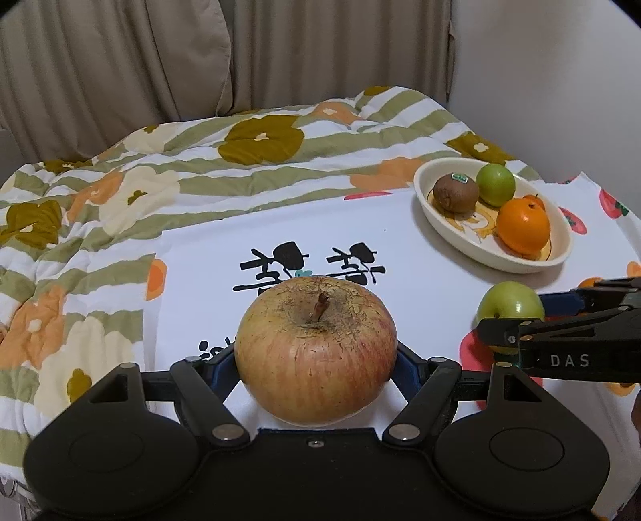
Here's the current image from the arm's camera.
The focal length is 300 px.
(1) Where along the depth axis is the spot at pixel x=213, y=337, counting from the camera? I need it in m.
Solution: 0.215
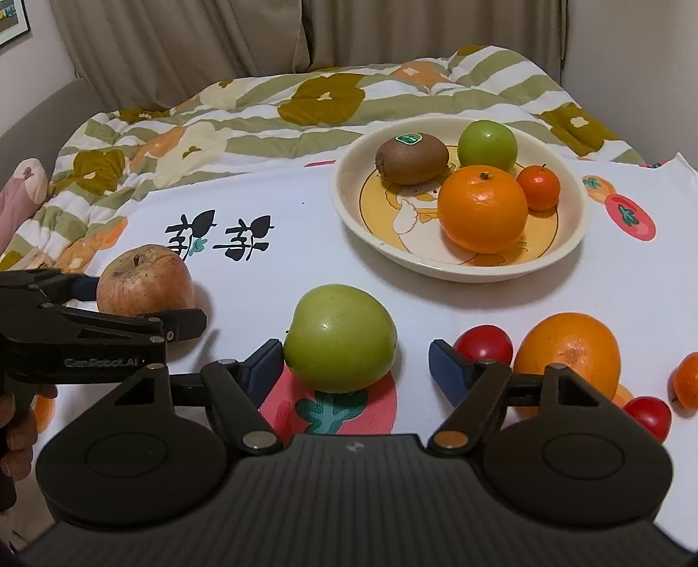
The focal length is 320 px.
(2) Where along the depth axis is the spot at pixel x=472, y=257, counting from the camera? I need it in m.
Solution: 0.205
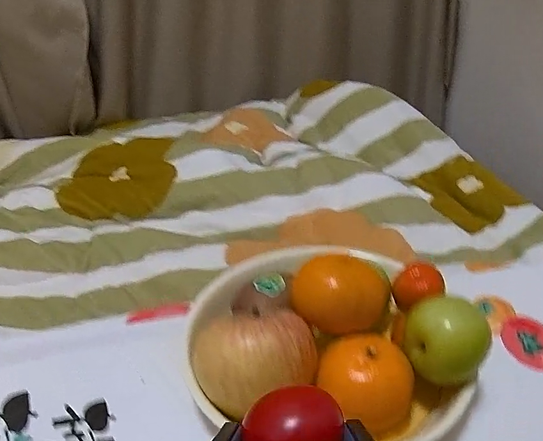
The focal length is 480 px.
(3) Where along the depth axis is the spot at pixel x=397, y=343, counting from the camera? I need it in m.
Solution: 0.284
